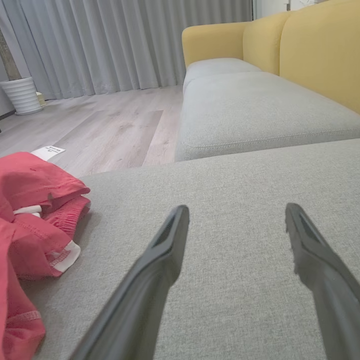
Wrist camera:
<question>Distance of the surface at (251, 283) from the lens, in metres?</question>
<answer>About 0.204 m.</answer>
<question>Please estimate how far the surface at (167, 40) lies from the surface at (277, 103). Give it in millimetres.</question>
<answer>Close to 3236 mm.</answer>
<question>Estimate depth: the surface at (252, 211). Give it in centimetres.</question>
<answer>That's 28.3 cm.</answer>
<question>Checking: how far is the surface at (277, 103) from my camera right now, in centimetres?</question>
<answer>Looks like 73.0 cm.</answer>
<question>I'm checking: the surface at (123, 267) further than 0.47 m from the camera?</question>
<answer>no</answer>
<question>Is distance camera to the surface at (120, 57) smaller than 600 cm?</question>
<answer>yes</answer>
